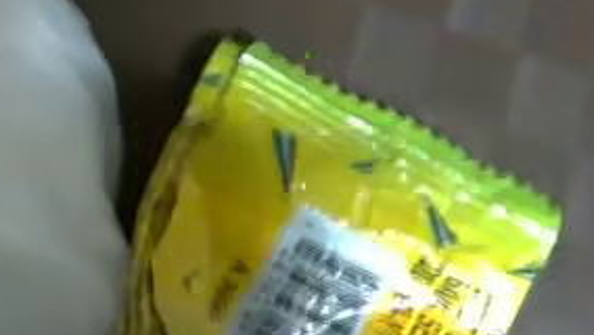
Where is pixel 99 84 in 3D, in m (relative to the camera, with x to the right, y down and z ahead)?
(-0.029, -0.012, 0.098)

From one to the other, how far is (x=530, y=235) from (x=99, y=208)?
0.061m

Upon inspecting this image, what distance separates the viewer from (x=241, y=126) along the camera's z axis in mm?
96

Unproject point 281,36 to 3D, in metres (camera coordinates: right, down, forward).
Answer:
(-0.003, -0.020, 0.107)

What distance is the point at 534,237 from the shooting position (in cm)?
10.3

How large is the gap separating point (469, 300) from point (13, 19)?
7.6 cm

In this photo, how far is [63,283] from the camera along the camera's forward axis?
0.296 ft

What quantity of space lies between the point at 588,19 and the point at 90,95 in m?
0.079

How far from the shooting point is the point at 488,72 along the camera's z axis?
0.112 metres

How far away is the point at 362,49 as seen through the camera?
0.357 ft

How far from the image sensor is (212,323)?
0.093 meters

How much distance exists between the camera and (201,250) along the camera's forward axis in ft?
0.308

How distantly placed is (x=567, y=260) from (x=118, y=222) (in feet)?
0.225

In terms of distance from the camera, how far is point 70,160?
0.093m

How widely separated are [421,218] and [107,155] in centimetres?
4.5

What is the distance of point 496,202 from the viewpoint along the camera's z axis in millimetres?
103

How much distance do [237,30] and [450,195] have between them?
1.57 inches

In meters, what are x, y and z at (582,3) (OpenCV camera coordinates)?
(0.044, -0.026, 0.116)
